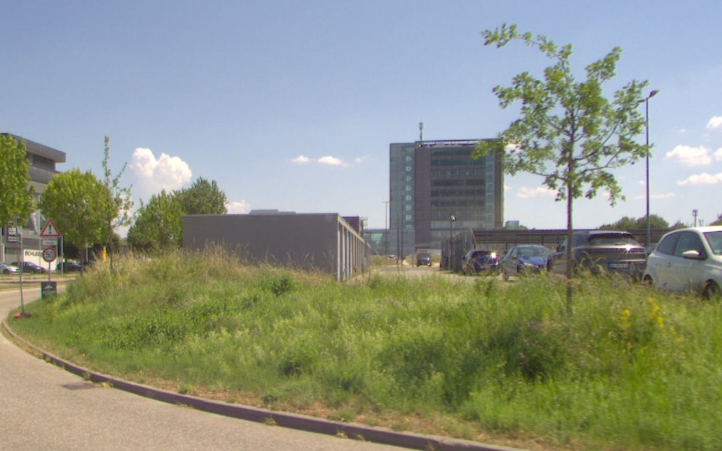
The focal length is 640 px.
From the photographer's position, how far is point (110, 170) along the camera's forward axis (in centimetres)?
1761

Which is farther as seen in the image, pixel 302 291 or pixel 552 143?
pixel 302 291

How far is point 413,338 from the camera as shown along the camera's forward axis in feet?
27.9

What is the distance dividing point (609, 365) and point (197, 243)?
679 inches

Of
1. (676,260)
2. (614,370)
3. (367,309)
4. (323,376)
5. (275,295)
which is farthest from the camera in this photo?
(275,295)

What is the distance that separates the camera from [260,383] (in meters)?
7.74

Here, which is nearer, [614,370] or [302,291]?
[614,370]

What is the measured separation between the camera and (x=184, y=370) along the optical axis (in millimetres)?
8779

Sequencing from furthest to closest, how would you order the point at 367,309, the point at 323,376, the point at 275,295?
the point at 275,295 → the point at 367,309 → the point at 323,376

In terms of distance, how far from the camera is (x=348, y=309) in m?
10.5

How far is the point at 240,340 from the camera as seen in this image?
377 inches

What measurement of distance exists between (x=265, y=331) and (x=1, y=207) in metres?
29.2

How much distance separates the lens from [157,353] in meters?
9.59

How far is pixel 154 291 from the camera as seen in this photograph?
46.1 feet

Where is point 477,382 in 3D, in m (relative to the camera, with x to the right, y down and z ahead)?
(1.21, 1.62, 6.90)

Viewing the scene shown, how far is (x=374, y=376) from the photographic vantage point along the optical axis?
7.53 m

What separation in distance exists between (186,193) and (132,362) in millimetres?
67978

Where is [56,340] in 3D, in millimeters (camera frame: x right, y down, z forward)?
(-6198, 2236, 12211)

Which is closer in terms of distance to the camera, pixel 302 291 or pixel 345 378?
pixel 345 378

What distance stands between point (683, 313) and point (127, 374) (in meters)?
7.35

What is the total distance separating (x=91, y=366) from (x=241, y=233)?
41.3 ft

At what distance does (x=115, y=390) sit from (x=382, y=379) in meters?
3.82

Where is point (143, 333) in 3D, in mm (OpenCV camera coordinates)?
(-3909, 1863, 10947)
